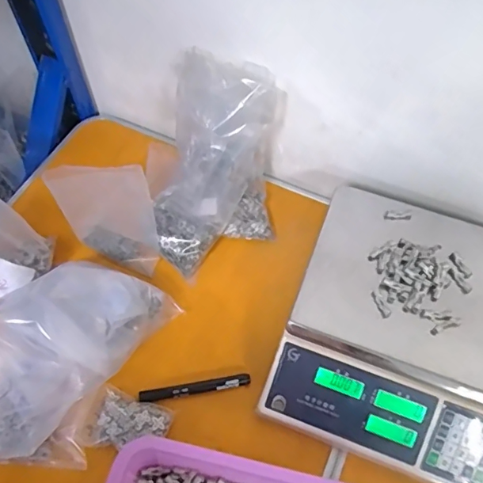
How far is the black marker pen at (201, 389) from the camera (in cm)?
61.4
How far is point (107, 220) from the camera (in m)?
0.642
